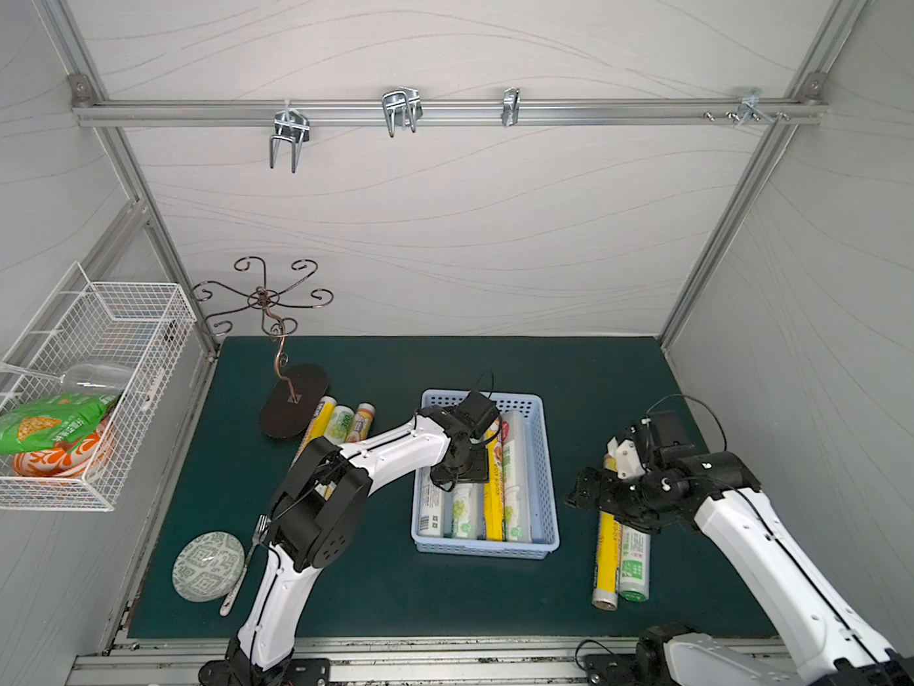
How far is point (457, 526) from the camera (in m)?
0.872
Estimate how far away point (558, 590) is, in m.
0.840
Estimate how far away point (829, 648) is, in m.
0.407
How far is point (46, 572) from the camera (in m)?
0.704
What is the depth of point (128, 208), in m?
0.920
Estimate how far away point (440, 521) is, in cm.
88.6
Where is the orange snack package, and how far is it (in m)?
(61, 458), 0.633 m
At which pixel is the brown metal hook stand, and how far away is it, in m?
(287, 412), 1.076 m
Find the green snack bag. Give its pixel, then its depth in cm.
(58, 420), 55.5 cm
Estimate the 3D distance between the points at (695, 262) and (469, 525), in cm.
79.6
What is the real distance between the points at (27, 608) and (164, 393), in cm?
34.9
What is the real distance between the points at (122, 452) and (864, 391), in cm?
107.0
